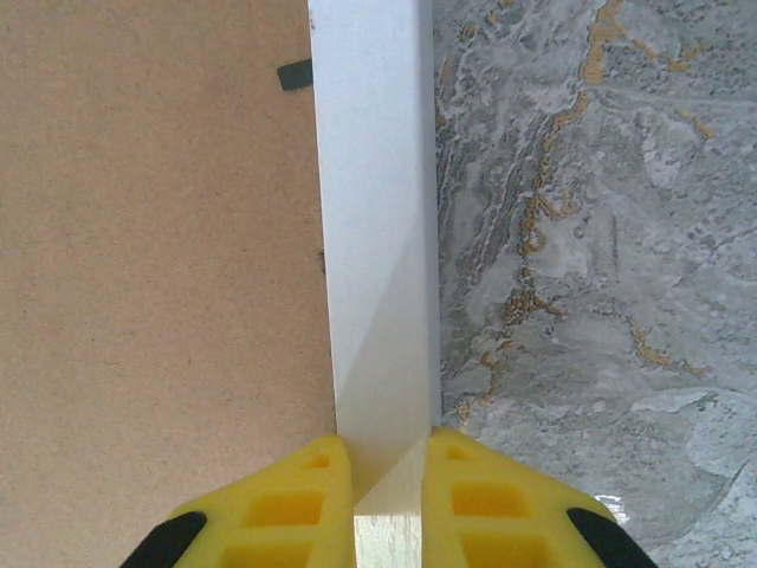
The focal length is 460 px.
Shift the hand to face the white moulding: how much over and up or down, in centimetres? Leave out the unit. Use signs: + is right and up. Answer: -0.2, 7.6
what depth is the white moulding at
(in centimetres) Leave out the unit. Answer: 8.1
